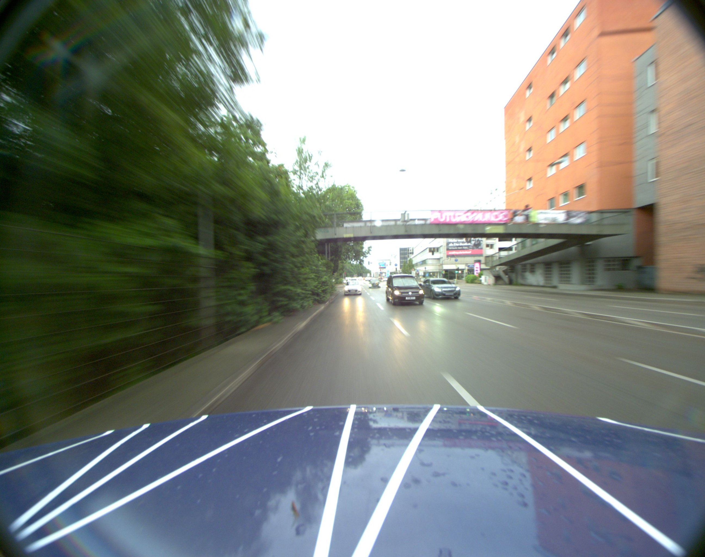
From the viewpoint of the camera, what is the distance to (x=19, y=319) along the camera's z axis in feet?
9.16

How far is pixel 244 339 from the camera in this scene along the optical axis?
21.3 ft

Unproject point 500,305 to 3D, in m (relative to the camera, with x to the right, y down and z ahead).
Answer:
(7.62, 1.26, 12.91)

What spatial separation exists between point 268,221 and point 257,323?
3366mm

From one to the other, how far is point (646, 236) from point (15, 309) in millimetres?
35468

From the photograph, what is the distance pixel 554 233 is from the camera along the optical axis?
61.0ft

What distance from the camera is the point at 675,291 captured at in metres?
16.3

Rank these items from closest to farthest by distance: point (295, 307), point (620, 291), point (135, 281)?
point (135, 281)
point (295, 307)
point (620, 291)

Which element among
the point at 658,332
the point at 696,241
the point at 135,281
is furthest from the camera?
the point at 696,241

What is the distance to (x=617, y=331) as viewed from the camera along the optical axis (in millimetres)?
6720

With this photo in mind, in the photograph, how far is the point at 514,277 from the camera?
124ft

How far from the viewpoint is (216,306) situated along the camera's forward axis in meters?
5.45

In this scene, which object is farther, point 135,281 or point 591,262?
point 591,262

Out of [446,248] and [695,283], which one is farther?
[446,248]

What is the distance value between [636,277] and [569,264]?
512 cm

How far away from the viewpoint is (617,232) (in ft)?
62.1

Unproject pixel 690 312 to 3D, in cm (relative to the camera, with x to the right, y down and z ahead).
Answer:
(1368, 125, 1006)

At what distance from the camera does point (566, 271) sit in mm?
26819

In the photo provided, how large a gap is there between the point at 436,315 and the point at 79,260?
403 inches

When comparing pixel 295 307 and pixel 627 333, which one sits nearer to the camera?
pixel 627 333

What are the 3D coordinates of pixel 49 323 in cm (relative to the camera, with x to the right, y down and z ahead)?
(-366, 51, 297)

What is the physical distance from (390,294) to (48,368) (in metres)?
13.8

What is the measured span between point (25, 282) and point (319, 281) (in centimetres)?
1303
